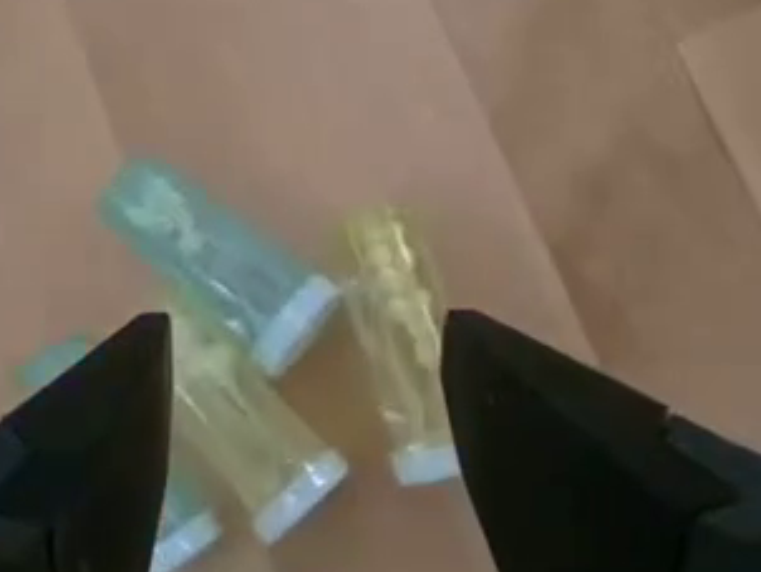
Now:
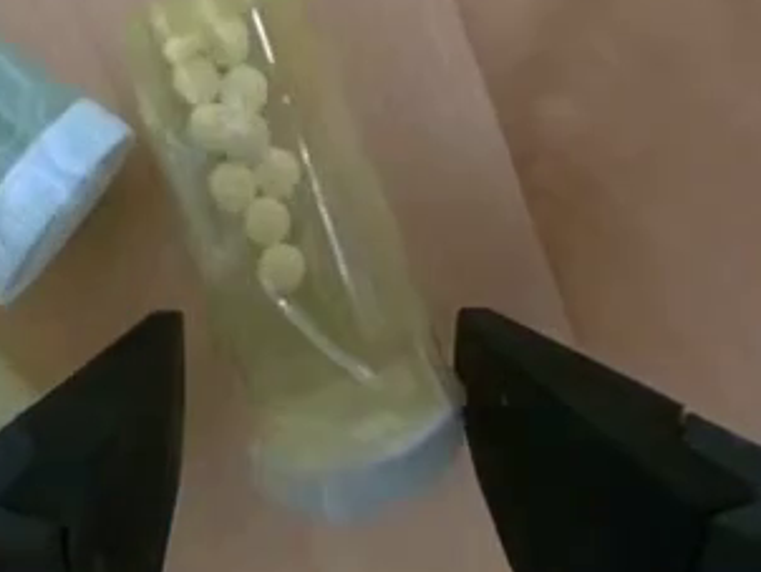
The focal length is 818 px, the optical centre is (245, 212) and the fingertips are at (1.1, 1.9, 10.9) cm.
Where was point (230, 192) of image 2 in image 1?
[398, 313]
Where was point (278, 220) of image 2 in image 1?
[422, 327]
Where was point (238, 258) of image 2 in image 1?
[404, 351]
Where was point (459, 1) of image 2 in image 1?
[530, 207]
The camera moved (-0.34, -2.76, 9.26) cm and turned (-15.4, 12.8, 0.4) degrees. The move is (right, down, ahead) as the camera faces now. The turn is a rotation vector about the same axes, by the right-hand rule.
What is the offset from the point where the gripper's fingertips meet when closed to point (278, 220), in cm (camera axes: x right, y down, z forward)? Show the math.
Same point in image 1: (422, 327)
Lens distortion: small
With the camera's turn undone = (422, 327) rotated by (15.4, -12.8, -0.4) degrees = (235, 104)
Disparity in y = 104 - 220 = -116 px
Pixels from centre = 104 - 212 = -108 px
Depth = (focal length * move down - pixels from centre * move ahead) / disparity = (818 * (-2.76) - (-108) * 9.26) / (-116) = (-2257.68 - (-1000.08)) / (-116) = -1257.6 / (-116) = 10.8 cm
Right of the camera = (x - centre x) * depth / focal length = (278 - 245) * 10.8 / 818 = 0.4 cm
Down from the camera = (y - centre y) * depth / focal length = (220 - 212) * 10.8 / 818 = 0.1 cm
Offset = (right, down, depth) - fingertips = (0.4, 0.1, 10.8) - (1.1, 1.9, 10.9) = (-0.7, -1.8, -0.1) cm
Would the fingertips close on that exact spot? maybe
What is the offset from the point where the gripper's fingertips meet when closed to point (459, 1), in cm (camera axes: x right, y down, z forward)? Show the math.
Same point in image 1: (530, 207)
Lens distortion: small
With the camera's turn undone = (530, 207) rotated by (15.4, -12.8, -0.4) degrees = (342, -15)
Disparity in x = 342 - 459 = -117 px
Pixels from centre = 342 - 245 = 97 px
Depth = (focal length * move right - pixels from centre * move ahead) / disparity = (818 * (-0.34) - 97 * 9.26) / (-117) = (-278.12 - 898.22) / (-117) = -1176.34 / (-117) = 10.1 cm
Right of the camera = (x - centre x) * depth / focal length = (459 - 245) * 10.1 / 818 = 2.6 cm
Down from the camera = (y - centre y) * depth / focal length = (1 - 212) * 10.1 / 818 = -2.6 cm
Offset = (right, down, depth) - fingertips = (2.6, -2.6, 10.1) - (1.1, 1.9, 10.9) = (1.5, -4.5, -0.8) cm
Would the fingertips close on that exact spot? no
